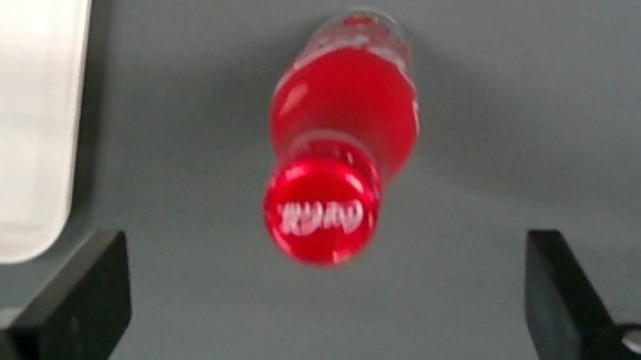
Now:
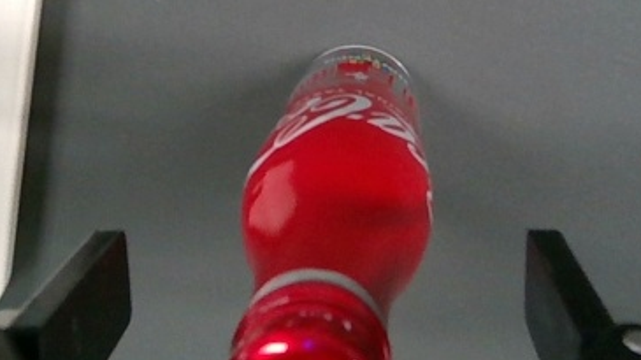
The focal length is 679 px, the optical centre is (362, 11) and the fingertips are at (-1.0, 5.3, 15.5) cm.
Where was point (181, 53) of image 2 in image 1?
[211, 19]
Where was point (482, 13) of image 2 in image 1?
out of view
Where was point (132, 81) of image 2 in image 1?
[170, 44]
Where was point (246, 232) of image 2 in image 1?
[272, 127]
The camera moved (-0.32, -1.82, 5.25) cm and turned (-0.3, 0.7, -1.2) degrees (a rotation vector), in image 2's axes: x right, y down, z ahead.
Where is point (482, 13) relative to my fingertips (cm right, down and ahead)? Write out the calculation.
Match in image 1: out of view, so can't triangulate
Estimated depth ~ 28.7 cm
Right of the camera = (x - centre x) * depth / focal length = (482 - 362) * 28.7 / 679 = 5.1 cm
Down from the camera = (y - centre y) * depth / focal length = (13 - 11) * 28.7 / 679 = 0.1 cm
From the fingertips = (right, down, depth) - fingertips = (5.1, 0.1, 28.7) - (-1.0, 5.3, 15.5) = (6.1, -5.2, 13.2) cm
Between the fingers? no
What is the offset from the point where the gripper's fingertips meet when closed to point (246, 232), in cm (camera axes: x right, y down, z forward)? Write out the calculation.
Match in image 1: (272, 127)
Lens distortion: small
Without the rotation = (272, 127) rotated by (0.3, -0.7, 1.2) degrees = (261, 122)
Shift in y = 122 - 232 = -110 px
Pixels from centre = 122 - 11 = 111 px
Depth = (focal length * move down - pixels from centre * move ahead) / shift = (679 * (-1.82) - 111 * 5.25) / (-110) = (-1235.78 - 582.75) / (-110) = -1818.53 / (-110) = 16.5 cm
Right of the camera = (x - centre x) * depth / focal length = (246 - 362) * 16.5 / 679 = -2.8 cm
Down from the camera = (y - centre y) * depth / focal length = (232 - 11) * 16.5 / 679 = 5.4 cm
From the fingertips = (right, down, depth) - fingertips = (-2.8, 5.4, 16.5) - (-1.0, 5.3, 15.5) = (-1.8, 0.1, 1.0) cm
Between the fingers? maybe
